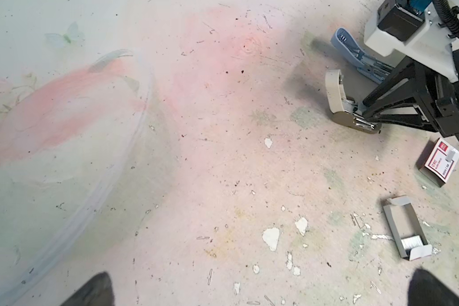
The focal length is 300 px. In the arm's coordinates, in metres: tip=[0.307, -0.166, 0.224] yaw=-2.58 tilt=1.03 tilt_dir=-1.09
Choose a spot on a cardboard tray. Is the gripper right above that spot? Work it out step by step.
Cardboard tray: pixel (395, 212)
Spot straight below the gripper: (222, 303)
Offset right in the picture: about 0.192 m
Offset up in the picture: about 0.081 m
Picture right, in the arm's axes = (cos(yaw), sin(yaw)) = (cos(-2.58), sin(-2.58)) = (-0.846, -0.533)
Picture up, in the arm's axes = (-sin(yaw), cos(yaw)) = (0.533, -0.846)
Move = offset right * picture right + offset up * picture up = 0.192 * (-0.846, -0.533) + 0.081 * (0.533, -0.846) = (-0.119, -0.171) m
Target = tip + move = (0.307, -0.166) + (-0.119, -0.171) = (0.188, -0.337) m
Length of the move = sqrt((-0.119)^2 + (-0.171)^2) = 0.208 m
Lined up (within 0.02 m)? 0.208 >= 0.02, so no
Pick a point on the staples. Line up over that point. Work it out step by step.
Staples: pixel (413, 241)
Spot straight below the gripper: (222, 303)
Offset right in the picture: about 0.201 m
Offset up in the picture: about 0.052 m
Picture right, in the arm's axes = (cos(yaw), sin(yaw)) = (cos(-2.58), sin(-2.58)) = (-0.846, -0.533)
Picture up, in the arm's axes = (-sin(yaw), cos(yaw)) = (0.533, -0.846)
Move = offset right * picture right + offset up * picture up = 0.201 * (-0.846, -0.533) + 0.052 * (0.533, -0.846) = (-0.142, -0.151) m
Target = tip + move = (0.307, -0.166) + (-0.142, -0.151) = (0.165, -0.317) m
Length of the move = sqrt((-0.142)^2 + (-0.151)^2) = 0.207 m
Lined up already (within 0.02 m)? 0.207 >= 0.02, so no
